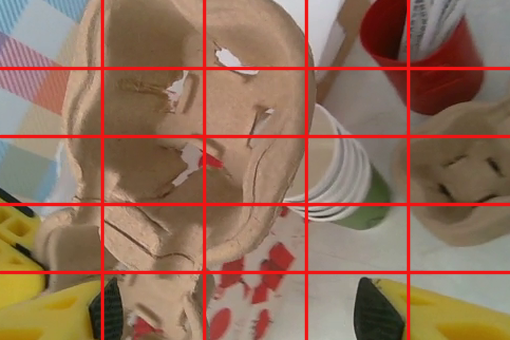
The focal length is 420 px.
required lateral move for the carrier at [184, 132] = Left
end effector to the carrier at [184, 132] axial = 11.0 cm
